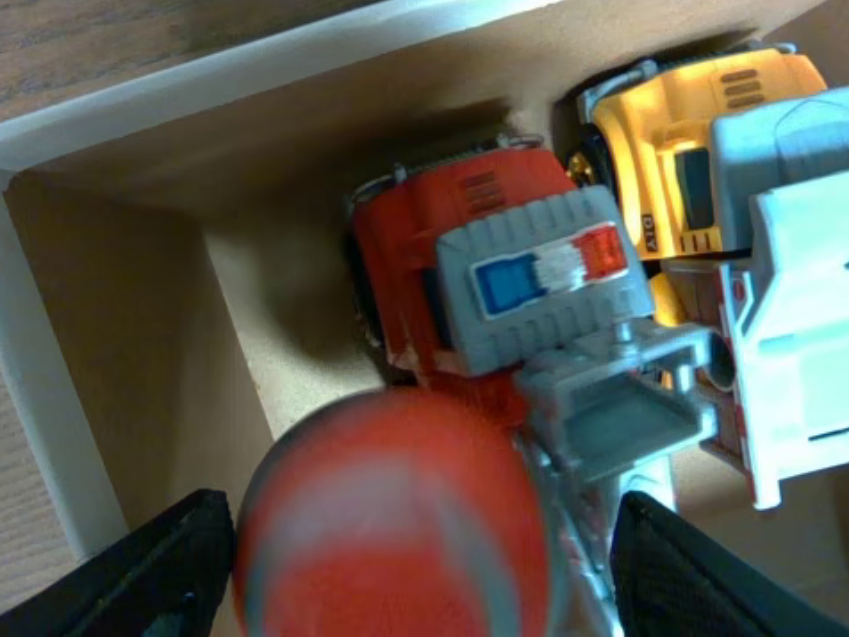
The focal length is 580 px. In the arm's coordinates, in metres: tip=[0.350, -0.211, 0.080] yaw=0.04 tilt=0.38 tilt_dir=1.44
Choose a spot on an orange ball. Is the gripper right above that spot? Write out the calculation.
Orange ball: pixel (395, 541)
Where the gripper would land: (406, 522)
Error right in the picture ~ -0.002 m
Error up in the picture ~ 0.003 m
Picture right, in the arm's axes = (cos(yaw), sin(yaw)) = (cos(0.04), sin(0.04)) = (0.999, 0.040)
Picture up, in the arm's axes = (-sin(yaw), cos(yaw)) = (-0.040, 0.999)
Move = error right * picture right + error up * picture up = -0.002 * (0.999, 0.040) + 0.003 * (-0.040, 0.999) = (-0.002, 0.003) m
Target = tip + move = (0.350, -0.211) + (-0.002, 0.003) = (0.348, -0.208) m
Distance to move = sqrt((-0.002)**2 + 0.003**2) = 0.004 m
Lined up (within 0.02 m)? 0.004 < 0.02, so yes
